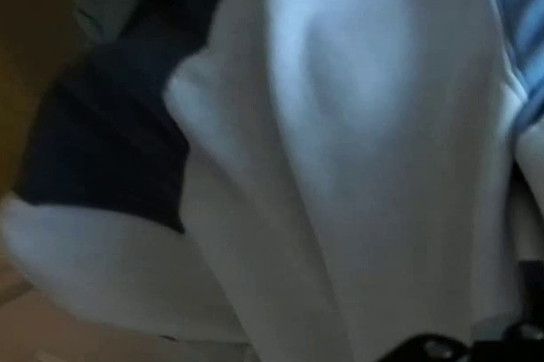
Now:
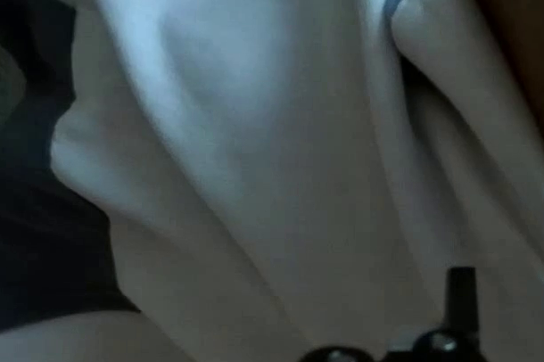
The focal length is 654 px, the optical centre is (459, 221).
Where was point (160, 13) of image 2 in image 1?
[312, 14]
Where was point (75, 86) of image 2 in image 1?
[209, 37]
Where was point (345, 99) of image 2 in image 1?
[447, 156]
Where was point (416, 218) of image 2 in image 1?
[480, 287]
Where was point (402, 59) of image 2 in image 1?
[513, 161]
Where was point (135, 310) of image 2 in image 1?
[180, 232]
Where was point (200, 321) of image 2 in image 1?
[243, 270]
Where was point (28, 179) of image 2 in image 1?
[134, 91]
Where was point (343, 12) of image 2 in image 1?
[470, 87]
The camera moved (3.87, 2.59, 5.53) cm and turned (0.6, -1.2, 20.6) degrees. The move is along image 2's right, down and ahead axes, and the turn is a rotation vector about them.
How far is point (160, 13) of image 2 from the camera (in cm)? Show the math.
Match in image 1: (312, 14)
Lens distortion: small
Without the rotation = (312, 14) rotated by (-0.6, 1.2, -20.6) degrees = (265, 84)
Shift in x = 265 - 160 = 105 px
Pixels from centre = 265 - 459 = -194 px
Depth = (focal length * move right - pixels from centre * move ahead) / shift = (654 * 3.87 - (-194) * 5.53) / 105 = (2530.98 - (-1072.82)) / 105 = 3603.8 / 105 = 34.3 cm
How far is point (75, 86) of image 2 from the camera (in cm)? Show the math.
Match in image 1: (209, 37)
Lens distortion: small
Without the rotation = (209, 37) rotated by (-0.6, 1.2, -20.6) degrees = (178, 142)
Shift in x = 178 - 75 = 103 px
Pixels from centre = 178 - 459 = -281 px
Depth = (focal length * move right - pixels from centre * move ahead) / shift = (654 * 3.87 - (-281) * 5.53) / 103 = (2530.98 - (-1553.93)) / 103 = 4084.91 / 103 = 39.7 cm
